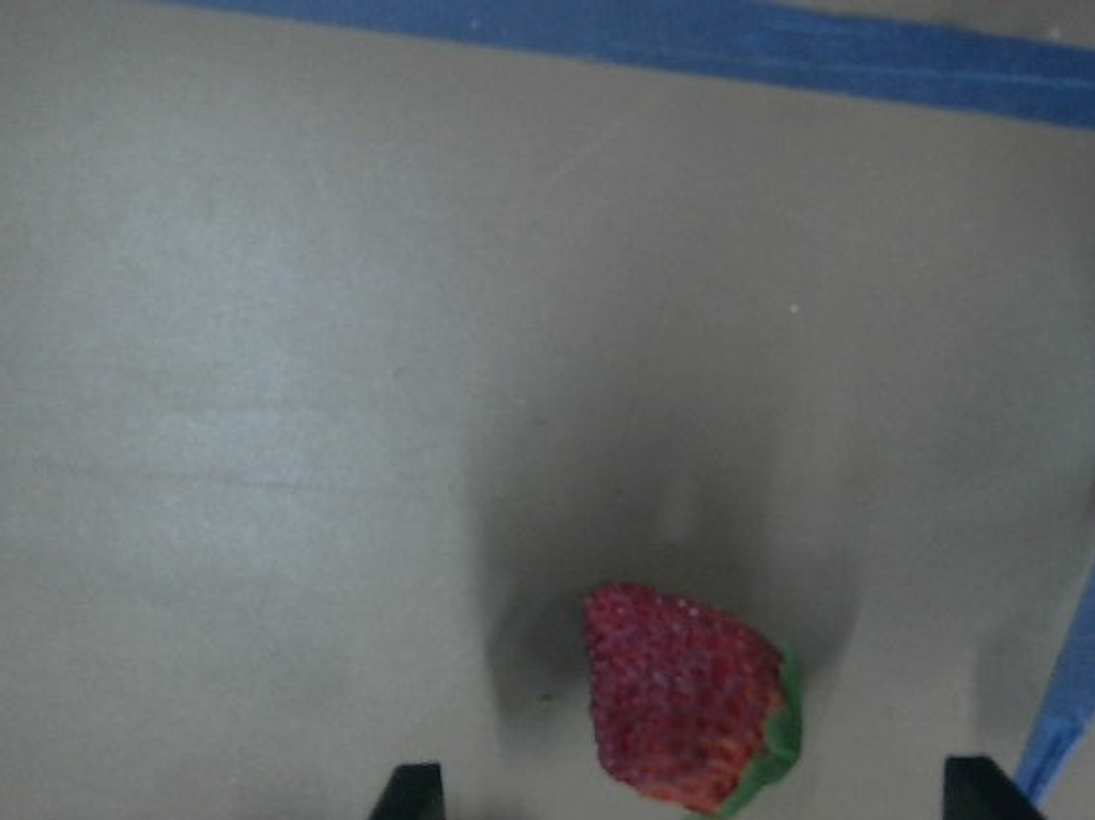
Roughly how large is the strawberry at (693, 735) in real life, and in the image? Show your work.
Physical span ≈ 3.1 cm
Edge pixels: (693, 601), (693, 811)
Span in pixels = 811 - 601 = 210 px
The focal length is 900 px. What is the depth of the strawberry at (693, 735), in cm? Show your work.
Depth = focal length × physical span / span in pixels = 900 × 3.1 / 210 = 13.3 cm
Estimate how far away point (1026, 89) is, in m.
0.12
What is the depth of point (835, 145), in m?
0.12
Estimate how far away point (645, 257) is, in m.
0.13
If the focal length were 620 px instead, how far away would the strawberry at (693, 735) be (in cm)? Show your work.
Depth = focal length × physical span / span in pixels = 620 × 3.1 / 210 = 9.2 cm
